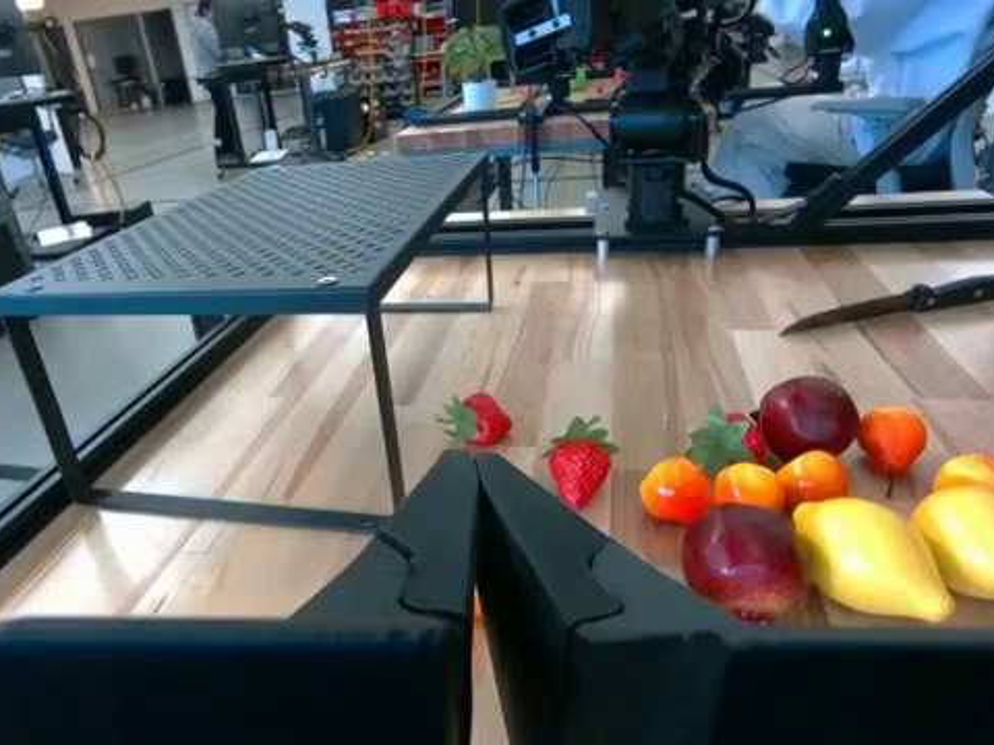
**Are both of these false from the camera's view: 'the fruit located at [868, 559] is left of the gripper' and 'the gripper is right of the fruit located at [868, 559]'?**
yes

**In a vertically flipped version of this photo, is the fruit located at [868, 559] on the left or right?**
right

